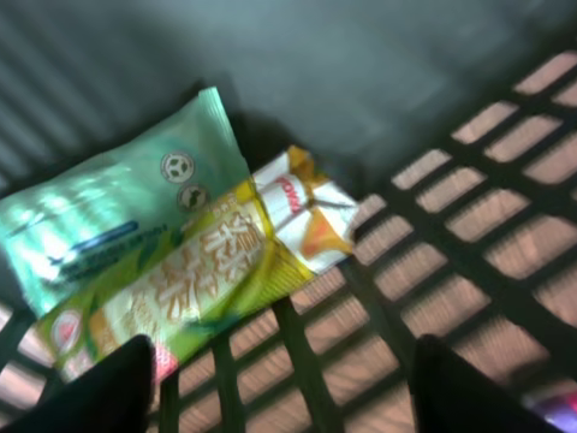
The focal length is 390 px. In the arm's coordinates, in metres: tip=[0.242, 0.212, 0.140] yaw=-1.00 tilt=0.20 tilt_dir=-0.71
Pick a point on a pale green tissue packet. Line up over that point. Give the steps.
Pale green tissue packet: pixel (111, 209)
Spot straight below the gripper: (245, 245)
Error right in the image: about -0.055 m
Error up in the image: about 0.005 m
Image right, in the arm's axes = (cos(yaw), sin(yaw)) = (cos(-1.00), sin(-1.00)) = (0.540, -0.841)
Image up, in the arm's axes = (-sin(yaw), cos(yaw)) = (0.841, 0.540)
Move = error right * image right + error up * image up = -0.055 * (0.540, -0.841) + 0.005 * (0.841, 0.540) = (-0.025, 0.049) m
New position = tip + move = (0.242, 0.212) + (-0.025, 0.049) = (0.217, 0.261) m
Length of the move = sqrt((-0.025)^2 + 0.049^2) = 0.055 m
Lined up to begin with (within 0.02 m)? 0.055 >= 0.02, so no
